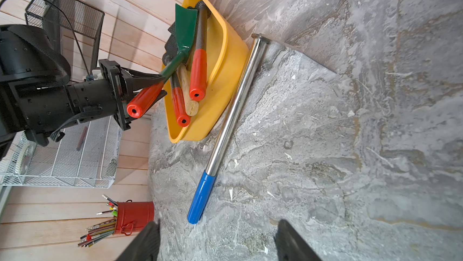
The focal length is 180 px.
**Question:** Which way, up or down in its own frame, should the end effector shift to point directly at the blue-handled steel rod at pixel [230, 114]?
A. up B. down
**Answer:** B. down

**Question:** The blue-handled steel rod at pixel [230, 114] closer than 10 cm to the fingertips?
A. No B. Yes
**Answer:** A. No

